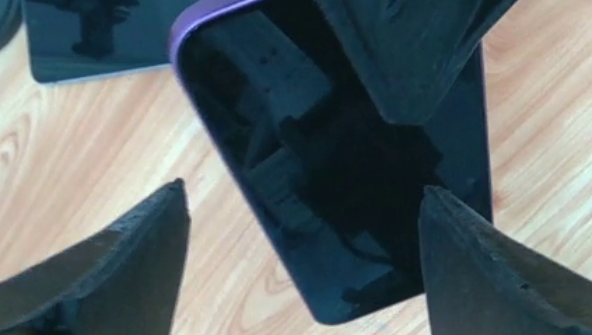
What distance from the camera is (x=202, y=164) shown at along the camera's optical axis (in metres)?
0.369

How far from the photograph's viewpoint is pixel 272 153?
0.155 metres

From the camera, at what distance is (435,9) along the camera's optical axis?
0.390 feet

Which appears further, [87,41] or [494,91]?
[87,41]

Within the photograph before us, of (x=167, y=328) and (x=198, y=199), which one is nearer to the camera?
(x=167, y=328)

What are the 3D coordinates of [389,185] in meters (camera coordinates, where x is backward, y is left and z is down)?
(-0.171, -0.026, 0.005)

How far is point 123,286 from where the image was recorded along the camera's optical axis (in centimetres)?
9.7

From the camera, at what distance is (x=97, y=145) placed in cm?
39.9

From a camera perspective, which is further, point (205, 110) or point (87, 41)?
point (87, 41)

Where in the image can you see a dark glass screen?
(335, 188)

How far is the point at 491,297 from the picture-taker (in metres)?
0.095

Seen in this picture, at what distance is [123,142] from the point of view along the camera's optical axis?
15.35 inches

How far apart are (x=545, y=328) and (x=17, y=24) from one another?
0.419m

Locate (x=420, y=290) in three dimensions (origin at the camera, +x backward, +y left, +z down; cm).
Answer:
(-20.7, -4.2, 4.1)

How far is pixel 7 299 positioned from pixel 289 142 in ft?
0.274

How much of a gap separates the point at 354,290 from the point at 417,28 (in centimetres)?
10.9

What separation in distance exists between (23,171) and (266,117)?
336mm

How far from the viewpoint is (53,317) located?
74 mm
